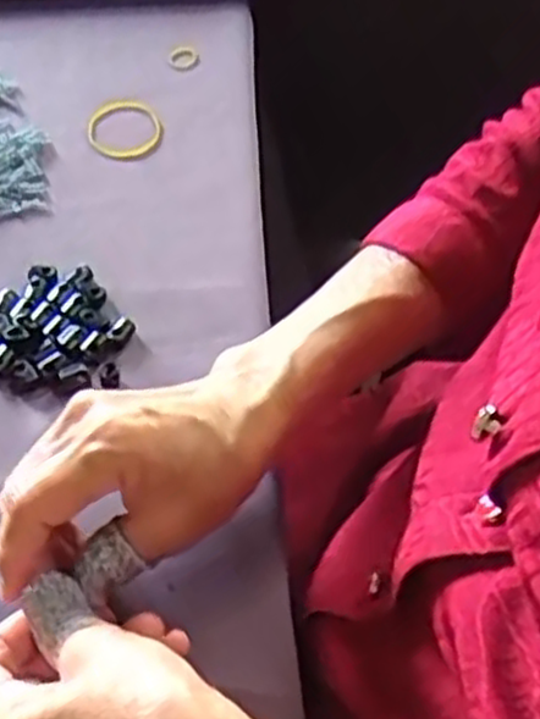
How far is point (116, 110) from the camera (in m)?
0.541
